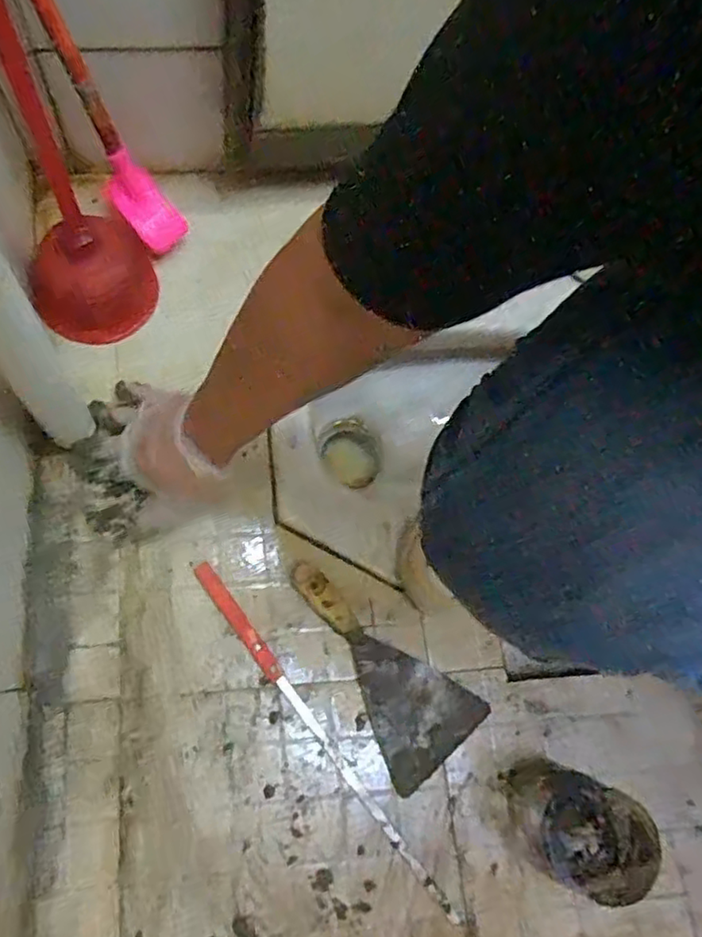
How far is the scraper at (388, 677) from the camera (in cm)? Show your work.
Edge pixels: (292, 565), (470, 736)
Real span ≈ 23.1 cm
Apparent span = √((470 − 292)² + (736 − 565)²) = 247 px
Focal length ≈ 630 px
Distance from the camera = focal length × real span ÷ apparent span = 630 × 23.1 ÷ 247 = 58.9 cm
